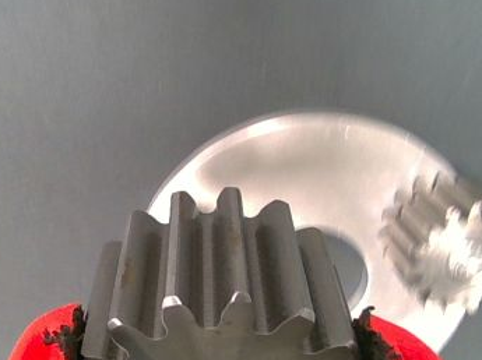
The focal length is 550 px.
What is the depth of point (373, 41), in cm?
18.7
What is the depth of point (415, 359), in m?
0.078
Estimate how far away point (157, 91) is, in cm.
19.4
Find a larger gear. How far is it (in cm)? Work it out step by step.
Location: (224, 338)
Edge pixels: (85, 332), (352, 332)
Span in pixels = 352 - 85 = 267 px
Real span: about 4.2 cm
Distance from the camera = focal length * real span / span in pixels = 550 * 4.2 / 267 = 8.7 cm
